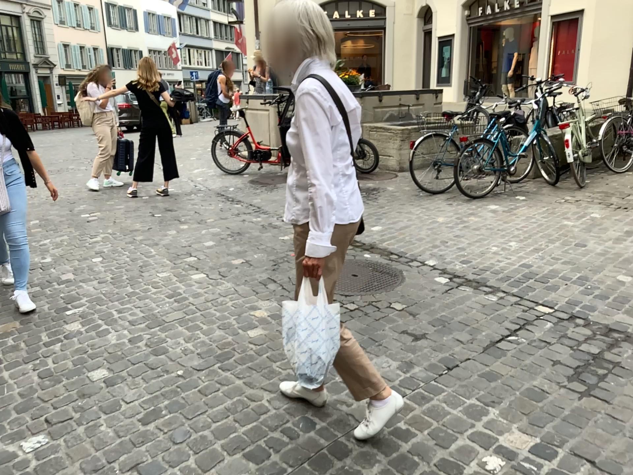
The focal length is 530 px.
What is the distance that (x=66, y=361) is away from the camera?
9.11ft

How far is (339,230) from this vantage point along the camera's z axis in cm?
188

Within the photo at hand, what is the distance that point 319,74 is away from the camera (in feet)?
5.69

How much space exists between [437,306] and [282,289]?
3.42ft

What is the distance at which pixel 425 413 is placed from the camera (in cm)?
221

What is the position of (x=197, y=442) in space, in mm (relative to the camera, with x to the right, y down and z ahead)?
(-448, 811, 2092)

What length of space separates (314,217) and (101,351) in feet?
5.56

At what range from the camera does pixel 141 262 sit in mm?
4234

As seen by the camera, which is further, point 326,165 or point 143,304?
point 143,304

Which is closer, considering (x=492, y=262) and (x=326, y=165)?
(x=326, y=165)

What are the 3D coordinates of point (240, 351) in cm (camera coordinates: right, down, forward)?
(-37, 60, 278)

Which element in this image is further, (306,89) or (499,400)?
(499,400)

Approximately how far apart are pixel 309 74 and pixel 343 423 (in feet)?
4.47

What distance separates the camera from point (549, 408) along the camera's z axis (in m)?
2.24

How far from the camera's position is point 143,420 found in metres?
2.25

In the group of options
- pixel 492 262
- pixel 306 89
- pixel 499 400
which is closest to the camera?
pixel 306 89

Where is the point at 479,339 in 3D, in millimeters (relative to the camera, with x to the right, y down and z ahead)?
(914, 548, 2867)

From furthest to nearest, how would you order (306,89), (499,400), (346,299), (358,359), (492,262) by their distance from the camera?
(492,262)
(346,299)
(499,400)
(358,359)
(306,89)

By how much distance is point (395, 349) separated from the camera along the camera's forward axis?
2.77 meters

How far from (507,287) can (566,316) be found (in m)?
0.51

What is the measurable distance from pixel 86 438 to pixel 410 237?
10.4 feet

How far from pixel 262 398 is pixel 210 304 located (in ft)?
3.73

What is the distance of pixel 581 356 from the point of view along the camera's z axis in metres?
2.68
